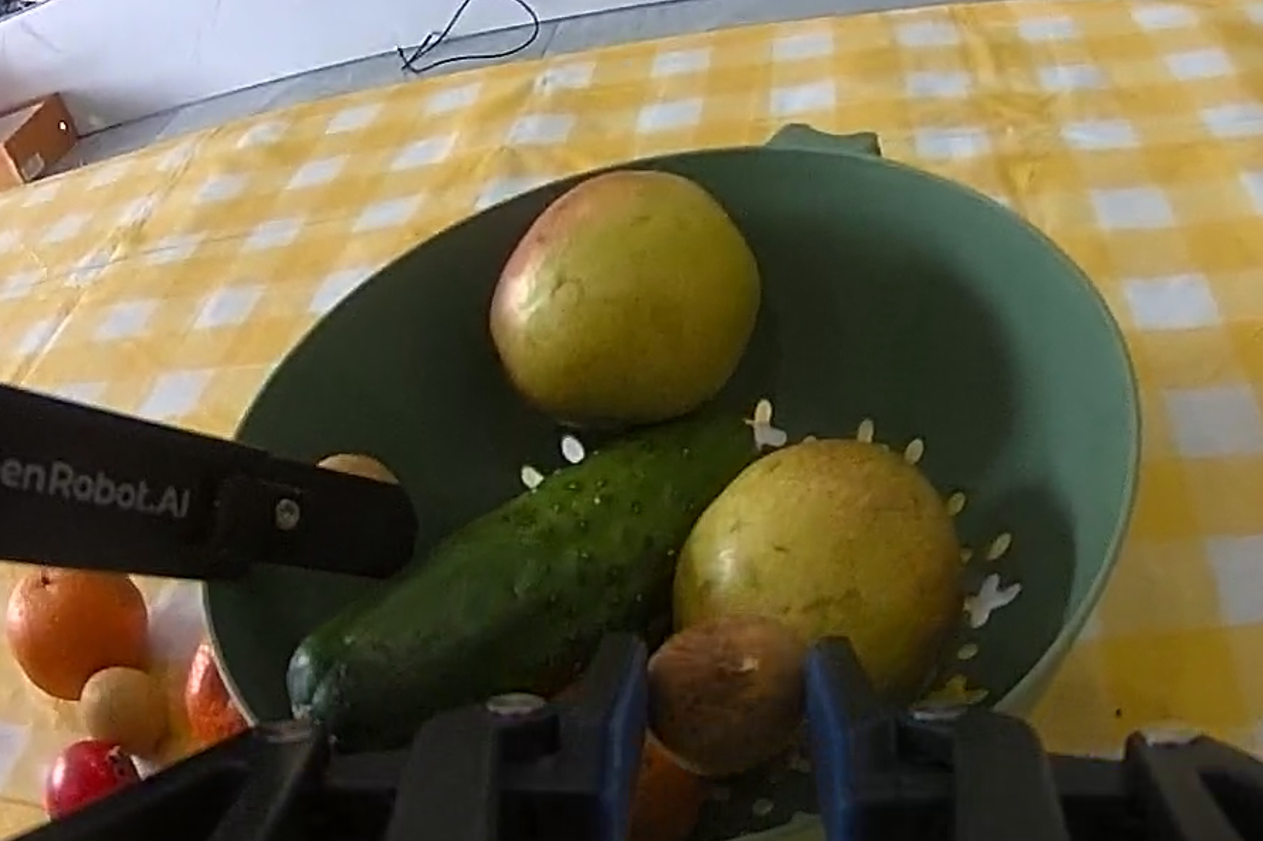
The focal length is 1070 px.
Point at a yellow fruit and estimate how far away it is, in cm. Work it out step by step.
Pixel: (828, 539)
Opposite edges: (707, 511), (959, 597)
Span in the image = √((959 - 707)² + (597 - 511)²) = 266 px
Real span ≈ 5.5 cm
Distance from the camera = focal length · real span / span in the image = 1070 · 5.5 / 266 = 22.1 cm
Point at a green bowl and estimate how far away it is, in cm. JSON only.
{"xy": [923, 321], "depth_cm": 27.2}
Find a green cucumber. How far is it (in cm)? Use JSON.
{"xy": [513, 603], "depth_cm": 19.9}
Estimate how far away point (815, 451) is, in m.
0.226
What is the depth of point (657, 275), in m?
0.243
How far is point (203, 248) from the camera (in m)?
0.477
